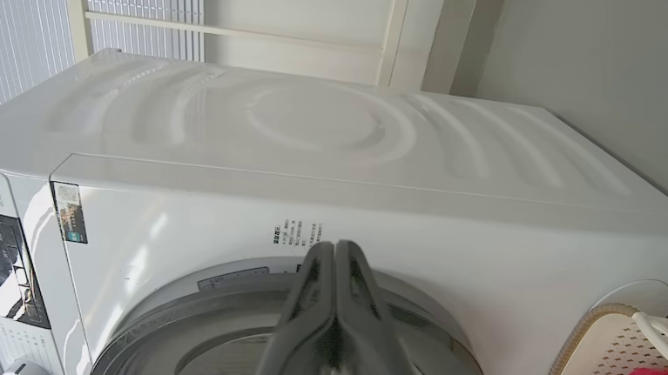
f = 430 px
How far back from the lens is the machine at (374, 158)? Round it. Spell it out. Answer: fifty-three centimetres
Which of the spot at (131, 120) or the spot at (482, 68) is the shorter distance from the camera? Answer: the spot at (131, 120)
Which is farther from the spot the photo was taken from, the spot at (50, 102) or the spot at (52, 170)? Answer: the spot at (50, 102)
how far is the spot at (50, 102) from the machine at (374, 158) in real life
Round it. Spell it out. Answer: forty-two centimetres
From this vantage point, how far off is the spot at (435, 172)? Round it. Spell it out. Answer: fifty-two centimetres
